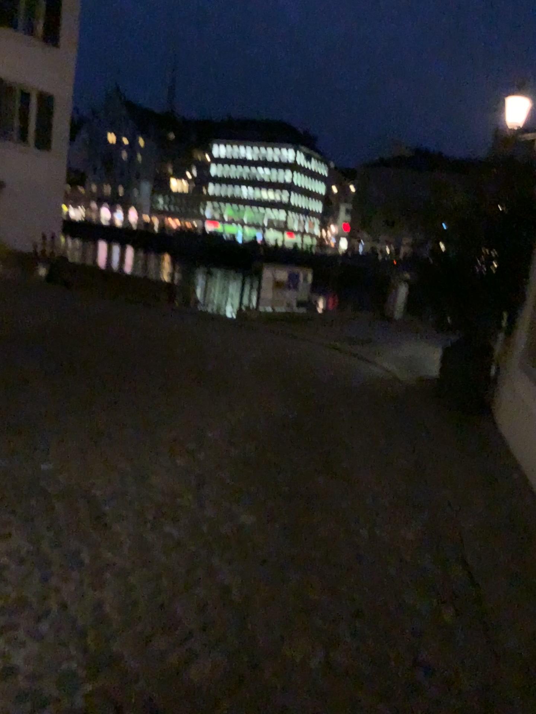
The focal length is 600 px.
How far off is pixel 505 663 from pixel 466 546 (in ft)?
3.22

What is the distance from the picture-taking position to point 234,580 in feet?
8.14

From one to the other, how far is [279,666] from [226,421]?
2.97 metres

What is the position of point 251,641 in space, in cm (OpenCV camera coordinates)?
(-6, 103, 210)

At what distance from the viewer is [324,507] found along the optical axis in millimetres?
3412

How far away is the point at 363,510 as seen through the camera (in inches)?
136

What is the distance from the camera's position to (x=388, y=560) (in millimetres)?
2889

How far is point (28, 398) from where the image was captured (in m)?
4.58

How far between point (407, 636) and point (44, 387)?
368cm

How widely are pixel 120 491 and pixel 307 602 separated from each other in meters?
1.26

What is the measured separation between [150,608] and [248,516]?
994mm

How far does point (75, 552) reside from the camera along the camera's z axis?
2.51 metres

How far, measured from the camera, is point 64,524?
2734mm

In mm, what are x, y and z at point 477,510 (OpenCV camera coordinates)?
(1314, 1008, 3729)

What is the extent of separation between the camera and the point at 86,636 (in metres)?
2.00

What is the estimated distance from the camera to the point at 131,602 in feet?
7.27

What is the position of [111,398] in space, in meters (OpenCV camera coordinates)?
(-1.30, 0.42, 5.00)
